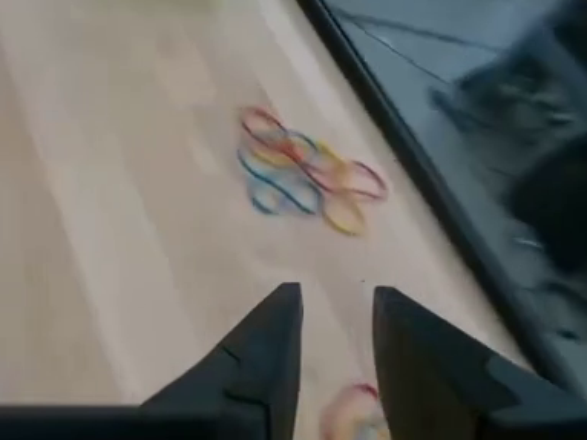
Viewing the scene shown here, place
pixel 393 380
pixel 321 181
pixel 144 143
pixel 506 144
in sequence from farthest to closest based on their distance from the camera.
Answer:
pixel 506 144, pixel 321 181, pixel 144 143, pixel 393 380

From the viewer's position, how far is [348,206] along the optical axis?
0.385 m

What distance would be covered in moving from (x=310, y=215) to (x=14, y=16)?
0.767ft

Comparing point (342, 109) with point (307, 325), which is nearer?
point (307, 325)

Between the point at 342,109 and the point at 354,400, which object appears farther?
the point at 342,109

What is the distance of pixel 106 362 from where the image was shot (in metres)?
0.231

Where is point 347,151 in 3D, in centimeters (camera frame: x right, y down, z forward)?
(4.6, -5.9, 42.4)

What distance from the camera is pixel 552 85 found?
2568 millimetres

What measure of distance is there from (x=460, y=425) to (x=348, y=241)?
0.988ft

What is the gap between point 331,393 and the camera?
284mm

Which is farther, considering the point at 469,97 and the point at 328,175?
the point at 469,97

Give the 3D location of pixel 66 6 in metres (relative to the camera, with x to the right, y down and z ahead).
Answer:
(-0.159, -0.149, 0.345)

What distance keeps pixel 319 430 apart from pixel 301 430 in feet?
0.039

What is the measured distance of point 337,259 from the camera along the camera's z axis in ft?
1.139

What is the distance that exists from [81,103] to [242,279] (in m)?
0.148

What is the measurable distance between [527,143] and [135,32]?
266.3 cm

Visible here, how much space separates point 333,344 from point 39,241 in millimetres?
175

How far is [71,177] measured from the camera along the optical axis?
0.274 meters

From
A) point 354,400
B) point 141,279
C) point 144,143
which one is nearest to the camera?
point 141,279

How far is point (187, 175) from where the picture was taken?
31.8cm

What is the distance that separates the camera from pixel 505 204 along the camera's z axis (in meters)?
2.389

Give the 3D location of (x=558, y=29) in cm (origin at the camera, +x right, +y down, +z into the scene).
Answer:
(139.4, -100.0, 258.9)

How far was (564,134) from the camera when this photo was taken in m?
2.511
